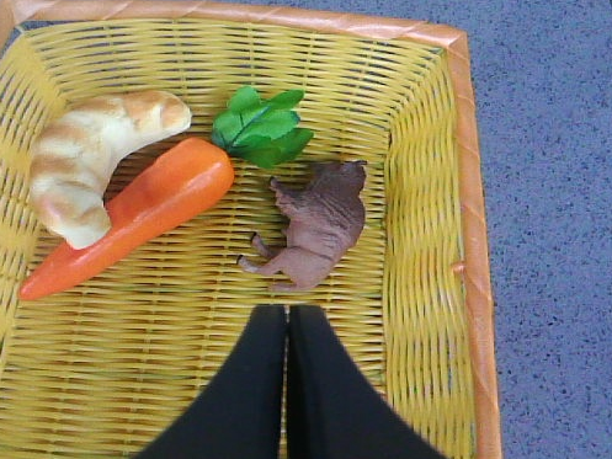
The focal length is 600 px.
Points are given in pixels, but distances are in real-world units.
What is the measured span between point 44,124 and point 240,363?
0.329 meters

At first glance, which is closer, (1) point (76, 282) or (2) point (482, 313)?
(2) point (482, 313)

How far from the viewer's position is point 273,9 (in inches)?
14.25

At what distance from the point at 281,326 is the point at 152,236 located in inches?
10.42

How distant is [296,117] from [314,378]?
30.2 cm

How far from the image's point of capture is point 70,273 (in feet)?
1.116

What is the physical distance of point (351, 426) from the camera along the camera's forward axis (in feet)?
0.245

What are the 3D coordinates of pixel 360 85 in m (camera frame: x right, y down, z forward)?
(0.035, -0.093, 0.391)

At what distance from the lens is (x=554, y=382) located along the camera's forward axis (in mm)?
371

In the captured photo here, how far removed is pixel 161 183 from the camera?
348 millimetres

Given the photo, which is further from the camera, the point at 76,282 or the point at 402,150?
the point at 402,150

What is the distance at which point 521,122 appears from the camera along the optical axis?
0.429 meters

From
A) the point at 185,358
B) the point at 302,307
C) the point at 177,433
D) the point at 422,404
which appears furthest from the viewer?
the point at 185,358

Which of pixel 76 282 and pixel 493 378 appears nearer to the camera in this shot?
pixel 493 378

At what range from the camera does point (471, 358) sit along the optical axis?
30.6 centimetres

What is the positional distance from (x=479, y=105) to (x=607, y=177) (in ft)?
0.321

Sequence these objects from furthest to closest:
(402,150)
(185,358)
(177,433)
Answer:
1. (402,150)
2. (185,358)
3. (177,433)

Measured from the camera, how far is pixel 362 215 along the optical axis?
365 mm

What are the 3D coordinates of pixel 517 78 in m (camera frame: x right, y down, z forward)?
(0.153, -0.110, 0.441)

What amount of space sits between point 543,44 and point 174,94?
27.4 centimetres

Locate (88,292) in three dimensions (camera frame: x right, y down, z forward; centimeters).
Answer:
(-12.9, 3.7, 35.8)

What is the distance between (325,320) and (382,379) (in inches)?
10.20

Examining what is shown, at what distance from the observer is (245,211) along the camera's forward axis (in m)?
0.382
